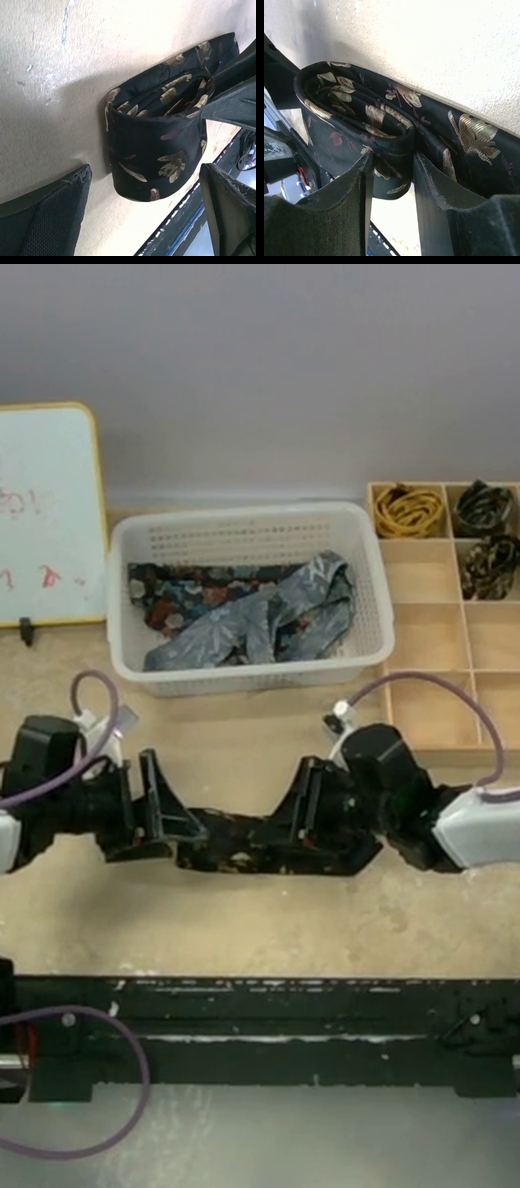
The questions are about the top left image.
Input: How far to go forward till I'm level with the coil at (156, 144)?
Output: 0.3 inches
